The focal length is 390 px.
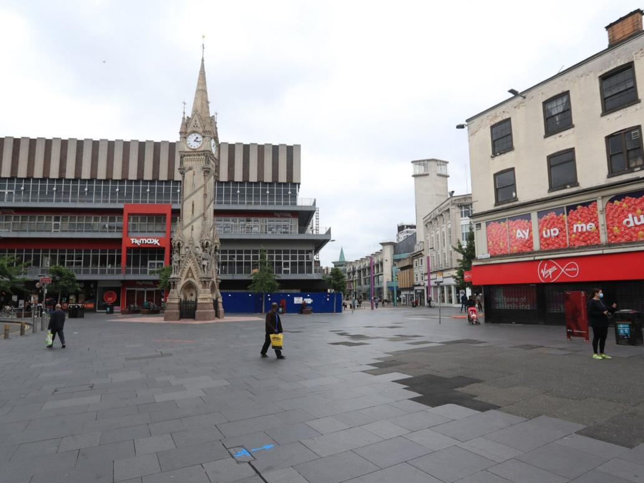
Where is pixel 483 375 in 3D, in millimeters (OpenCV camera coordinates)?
(3336, 2761, 8080)

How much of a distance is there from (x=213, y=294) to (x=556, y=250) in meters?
23.7

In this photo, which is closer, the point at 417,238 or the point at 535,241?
the point at 535,241

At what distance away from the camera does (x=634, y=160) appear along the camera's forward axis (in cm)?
1671

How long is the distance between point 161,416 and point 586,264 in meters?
18.9

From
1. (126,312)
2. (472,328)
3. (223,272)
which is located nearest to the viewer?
(472,328)

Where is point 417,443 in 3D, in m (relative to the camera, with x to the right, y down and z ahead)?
(1.13, 2.39, 4.63)

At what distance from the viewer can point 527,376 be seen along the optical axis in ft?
25.6

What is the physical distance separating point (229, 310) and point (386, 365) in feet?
118

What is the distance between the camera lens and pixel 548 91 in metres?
20.3

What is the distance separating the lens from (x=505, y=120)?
2240 cm

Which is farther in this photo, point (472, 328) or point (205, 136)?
point (205, 136)

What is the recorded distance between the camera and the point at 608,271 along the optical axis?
17.0 metres

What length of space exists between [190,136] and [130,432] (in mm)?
30409

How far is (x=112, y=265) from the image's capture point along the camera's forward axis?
1995 inches

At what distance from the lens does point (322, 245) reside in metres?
56.1

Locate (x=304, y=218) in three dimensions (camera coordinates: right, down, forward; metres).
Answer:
(-2.53, -3.41, 57.26)

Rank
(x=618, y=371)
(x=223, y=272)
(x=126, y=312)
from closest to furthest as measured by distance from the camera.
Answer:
(x=618, y=371), (x=126, y=312), (x=223, y=272)

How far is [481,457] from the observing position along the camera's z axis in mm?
4192

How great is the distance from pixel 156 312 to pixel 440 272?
38298 mm

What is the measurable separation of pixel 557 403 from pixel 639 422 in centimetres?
110

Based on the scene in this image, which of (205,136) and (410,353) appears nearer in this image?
(410,353)

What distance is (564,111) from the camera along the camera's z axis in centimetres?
1963
